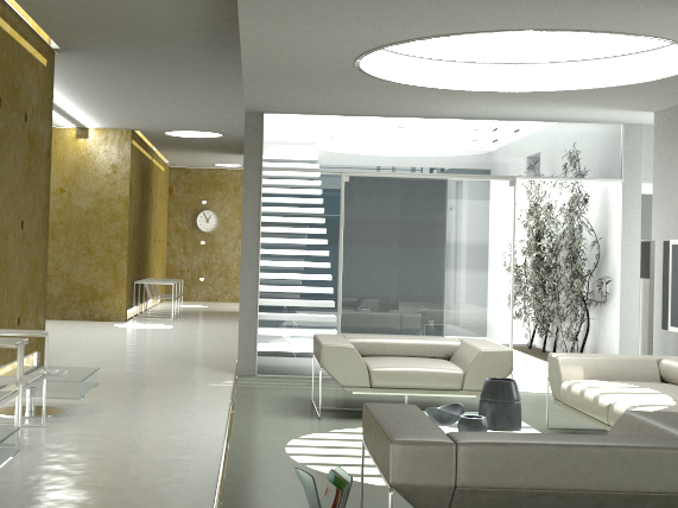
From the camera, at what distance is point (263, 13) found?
6.30 m

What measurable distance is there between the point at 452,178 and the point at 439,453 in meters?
7.10

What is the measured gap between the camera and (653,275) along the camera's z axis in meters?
9.66

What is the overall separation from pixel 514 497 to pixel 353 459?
2.58m

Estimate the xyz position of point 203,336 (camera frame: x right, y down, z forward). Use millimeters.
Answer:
(-1986, 1210, 15372)

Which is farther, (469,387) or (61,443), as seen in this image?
(469,387)

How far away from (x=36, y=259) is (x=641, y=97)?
19.3ft

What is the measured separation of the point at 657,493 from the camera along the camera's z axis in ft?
13.3

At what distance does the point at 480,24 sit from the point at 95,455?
3530 mm

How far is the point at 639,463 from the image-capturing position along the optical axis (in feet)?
13.3

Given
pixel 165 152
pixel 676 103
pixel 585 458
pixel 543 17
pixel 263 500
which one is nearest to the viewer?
pixel 585 458

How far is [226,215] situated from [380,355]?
56.7 feet

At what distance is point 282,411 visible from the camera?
27.6 feet

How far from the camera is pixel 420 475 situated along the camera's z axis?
13.0 feet

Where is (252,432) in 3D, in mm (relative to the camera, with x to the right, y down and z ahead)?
(-607, 1246, 7363)

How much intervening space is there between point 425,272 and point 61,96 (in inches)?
240

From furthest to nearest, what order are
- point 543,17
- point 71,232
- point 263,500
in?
1. point 71,232
2. point 543,17
3. point 263,500

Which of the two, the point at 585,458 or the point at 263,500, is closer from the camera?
the point at 585,458

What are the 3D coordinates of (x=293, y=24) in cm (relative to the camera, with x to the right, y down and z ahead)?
(-28, -145, 659)

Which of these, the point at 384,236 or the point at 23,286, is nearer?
the point at 23,286

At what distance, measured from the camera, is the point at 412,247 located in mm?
10865

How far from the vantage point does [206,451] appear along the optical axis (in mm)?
6599

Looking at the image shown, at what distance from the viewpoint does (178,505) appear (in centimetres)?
519
